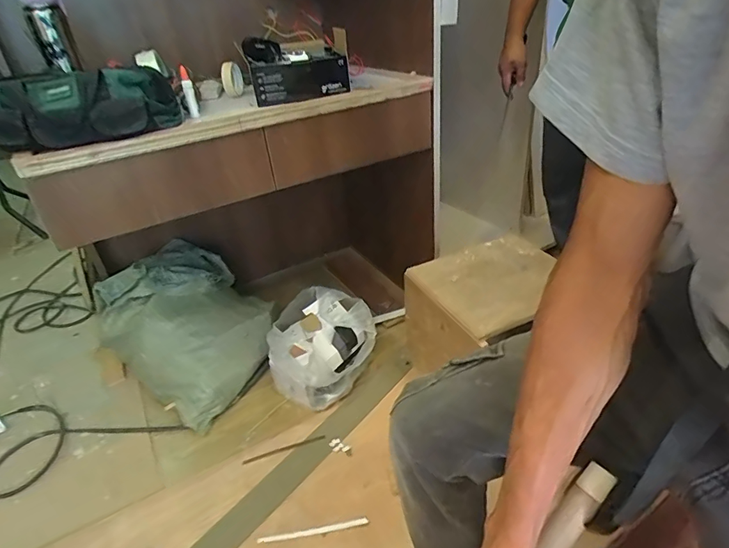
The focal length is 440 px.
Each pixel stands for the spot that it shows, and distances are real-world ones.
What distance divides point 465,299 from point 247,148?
0.605m

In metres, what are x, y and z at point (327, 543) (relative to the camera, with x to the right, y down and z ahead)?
(-0.076, 0.557, 0.906)

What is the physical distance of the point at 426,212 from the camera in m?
1.327

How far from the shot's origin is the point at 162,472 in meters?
1.096

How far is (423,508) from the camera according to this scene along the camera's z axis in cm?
58.6

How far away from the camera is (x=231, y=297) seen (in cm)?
139.5

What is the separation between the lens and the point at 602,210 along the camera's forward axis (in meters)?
0.310

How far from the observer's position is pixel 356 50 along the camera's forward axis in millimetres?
1293

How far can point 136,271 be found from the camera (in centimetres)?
128.2

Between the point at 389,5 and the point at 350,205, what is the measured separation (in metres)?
0.924

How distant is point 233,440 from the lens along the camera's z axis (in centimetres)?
116.9

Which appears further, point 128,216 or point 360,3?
point 360,3

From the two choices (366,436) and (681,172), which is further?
(366,436)

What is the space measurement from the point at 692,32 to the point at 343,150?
3.047 ft

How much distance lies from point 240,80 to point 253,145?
332 mm

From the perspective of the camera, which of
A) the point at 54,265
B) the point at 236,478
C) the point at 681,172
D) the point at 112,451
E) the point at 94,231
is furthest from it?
the point at 54,265

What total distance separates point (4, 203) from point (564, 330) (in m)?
2.383

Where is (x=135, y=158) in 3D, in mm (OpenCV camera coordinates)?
(-433, -218, 829)

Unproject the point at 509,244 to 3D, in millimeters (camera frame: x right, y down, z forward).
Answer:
(401, -82, 1212)

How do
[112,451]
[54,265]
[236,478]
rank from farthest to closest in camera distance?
[54,265]
[112,451]
[236,478]

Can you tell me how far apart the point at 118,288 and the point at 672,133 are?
1.303 meters

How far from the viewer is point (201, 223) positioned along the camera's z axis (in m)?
1.481
